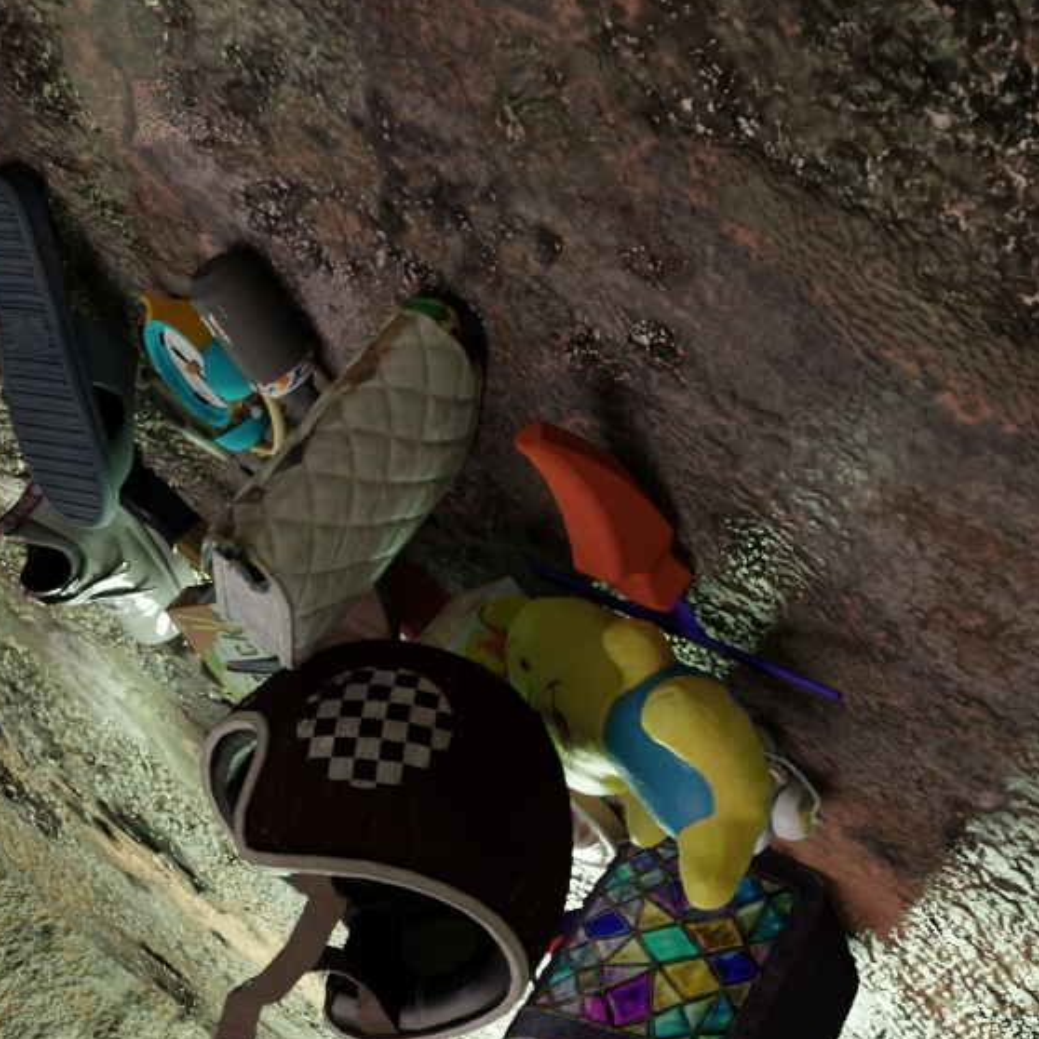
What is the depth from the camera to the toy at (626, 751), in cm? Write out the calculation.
Edge pixels: (498, 597), (759, 850)
Physical span across the line of sight ≈ 21.6 cm
Span in pixels = √((759 − 498)² + (850 − 597)²) = 363 px
Focal length ≈ 1710 px
Distance from the camera = focal length × physical span ÷ span in pixels = 1710 × 21.6 ÷ 363 = 101.8 cm
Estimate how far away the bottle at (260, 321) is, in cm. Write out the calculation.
Edge pixels: (211, 257), (312, 405)
Physical span across the line of sight ≈ 11.0 cm
Span in pixels = √((312 − 211)² + (405 − 257)²) = 179 px
Distance from the camera = focal length × physical span ÷ span in pixels = 1710 × 11.0 ÷ 179 = 105.1 cm
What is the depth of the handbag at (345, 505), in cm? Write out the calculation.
Edge pixels: (460, 338), (220, 618)
Physical span across the line of sight ≈ 20.5 cm
Span in pixels = √((460 − 220)² + (618 − 338)²) = 369 px
Distance from the camera = focal length × physical span ÷ span in pixels = 1710 × 20.5 ÷ 369 = 95.0 cm
